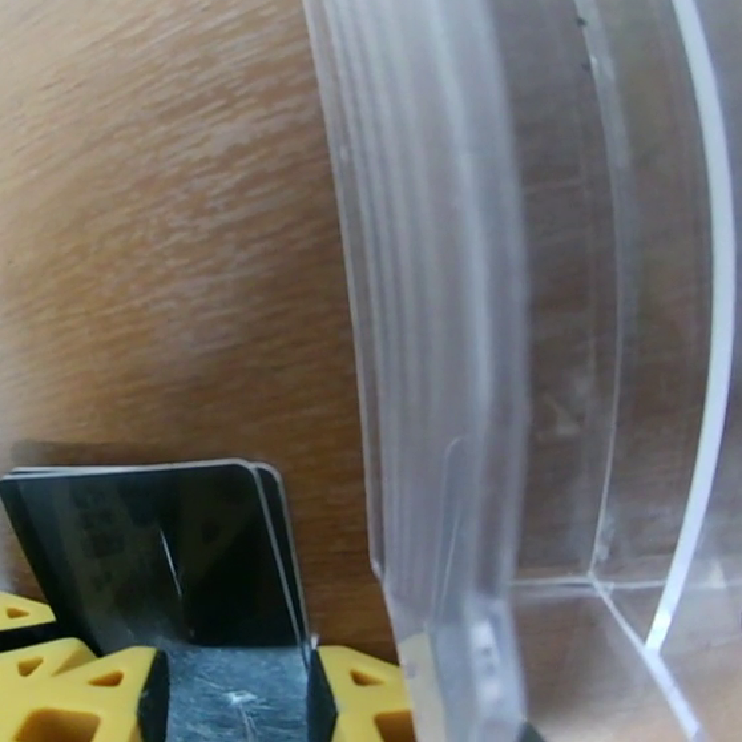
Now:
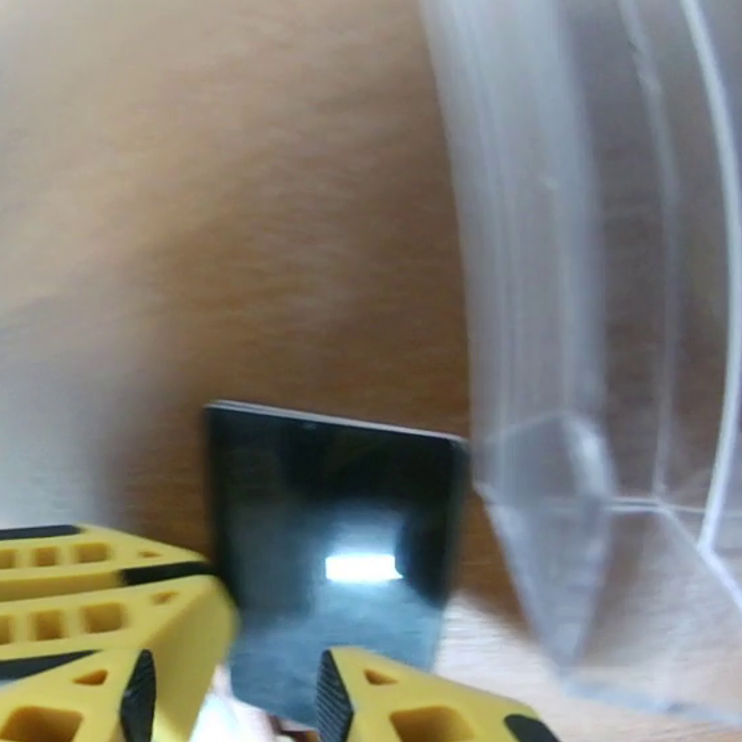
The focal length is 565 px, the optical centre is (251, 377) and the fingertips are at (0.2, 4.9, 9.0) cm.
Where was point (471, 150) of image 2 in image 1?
[354, 158]
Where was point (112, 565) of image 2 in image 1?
out of view
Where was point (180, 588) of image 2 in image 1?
[44, 654]
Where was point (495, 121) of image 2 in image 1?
[384, 121]
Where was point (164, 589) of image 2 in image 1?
[29, 656]
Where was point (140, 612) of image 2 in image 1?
[3, 684]
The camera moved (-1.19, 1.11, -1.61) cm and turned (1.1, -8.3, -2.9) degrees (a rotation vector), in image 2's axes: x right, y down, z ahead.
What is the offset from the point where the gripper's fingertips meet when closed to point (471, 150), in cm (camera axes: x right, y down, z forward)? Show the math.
In image 1: (354, 158)
Lens distortion: too large to triangulate
Estimated depth: about 7.4 cm
Right of the camera: about 3.3 cm
Down from the camera: about -3.4 cm
From the fingertips = (right, down, depth) - fingertips = (3.3, -3.4, 7.4) - (0.2, 4.9, 9.0) = (3.1, -8.3, -1.6) cm
If I closed now, would that point be between the fingertips? no
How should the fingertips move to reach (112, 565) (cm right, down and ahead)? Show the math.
In image 1: out of view, so can't triangulate
Estimated depth: about 11.4 cm
Right of the camera: about -3.0 cm
Down from the camera: about 4.1 cm
From the fingertips = (right, down, depth) - fingertips = (-3.0, 4.1, 11.4) - (0.2, 4.9, 9.0) = (-3.2, -0.8, 2.4) cm
If I closed now, would that point be between the fingertips? no
